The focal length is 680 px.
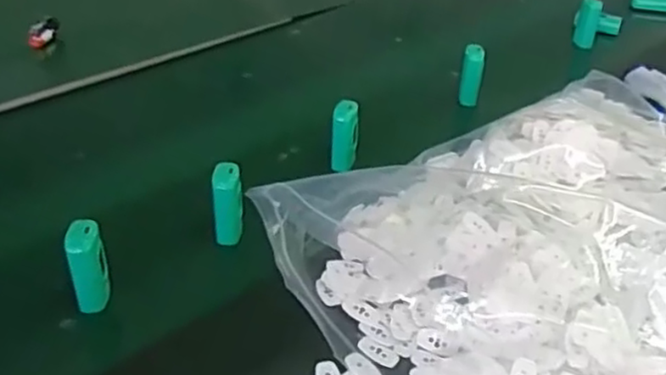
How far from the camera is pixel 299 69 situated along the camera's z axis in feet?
2.874

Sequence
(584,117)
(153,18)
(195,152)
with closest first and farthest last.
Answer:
1. (584,117)
2. (195,152)
3. (153,18)

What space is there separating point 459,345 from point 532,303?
0.061 m

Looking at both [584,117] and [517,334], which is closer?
[517,334]

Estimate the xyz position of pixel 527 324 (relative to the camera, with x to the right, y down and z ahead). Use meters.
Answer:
(0.141, 0.099, 0.488)

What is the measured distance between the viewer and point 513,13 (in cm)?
103.0

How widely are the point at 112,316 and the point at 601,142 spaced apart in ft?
1.480

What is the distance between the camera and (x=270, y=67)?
88.4 cm

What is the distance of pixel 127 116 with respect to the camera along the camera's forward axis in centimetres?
78.7

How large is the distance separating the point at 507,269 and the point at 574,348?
3.04 inches

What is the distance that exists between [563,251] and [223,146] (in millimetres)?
379

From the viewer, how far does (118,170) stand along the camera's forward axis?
69.7 centimetres

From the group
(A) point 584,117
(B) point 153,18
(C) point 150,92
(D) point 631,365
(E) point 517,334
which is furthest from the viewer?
(B) point 153,18

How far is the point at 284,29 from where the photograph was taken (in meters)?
0.976

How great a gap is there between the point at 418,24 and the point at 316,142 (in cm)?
33.8

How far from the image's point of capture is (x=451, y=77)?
0.874m

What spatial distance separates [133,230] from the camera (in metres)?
0.625

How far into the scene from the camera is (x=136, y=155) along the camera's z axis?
2.366 feet

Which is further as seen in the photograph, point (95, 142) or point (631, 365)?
point (95, 142)

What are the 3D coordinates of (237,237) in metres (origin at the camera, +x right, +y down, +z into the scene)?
(-0.083, 0.043, 0.595)

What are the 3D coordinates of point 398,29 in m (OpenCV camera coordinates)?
(0.094, -0.226, 0.969)

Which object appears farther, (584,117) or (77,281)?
(584,117)

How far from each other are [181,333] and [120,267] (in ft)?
0.345
